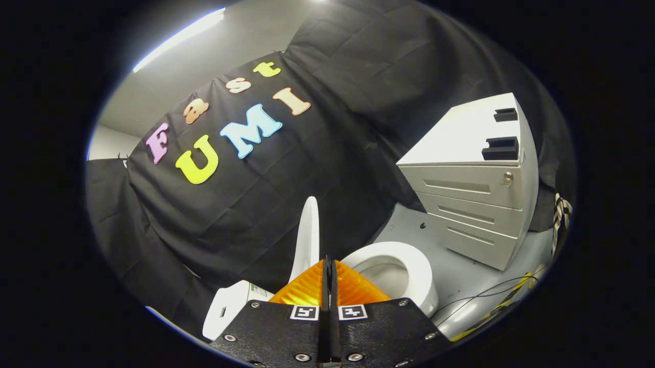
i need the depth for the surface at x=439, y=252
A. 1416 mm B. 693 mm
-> B
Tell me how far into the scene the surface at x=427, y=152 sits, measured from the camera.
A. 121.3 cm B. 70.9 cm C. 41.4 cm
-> C
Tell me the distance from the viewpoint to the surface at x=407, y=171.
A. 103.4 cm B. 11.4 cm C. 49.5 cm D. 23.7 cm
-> C
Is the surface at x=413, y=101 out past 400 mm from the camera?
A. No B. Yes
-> B
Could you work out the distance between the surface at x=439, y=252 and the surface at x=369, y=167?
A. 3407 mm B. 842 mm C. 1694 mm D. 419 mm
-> B
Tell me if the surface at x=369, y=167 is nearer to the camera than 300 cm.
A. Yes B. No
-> A
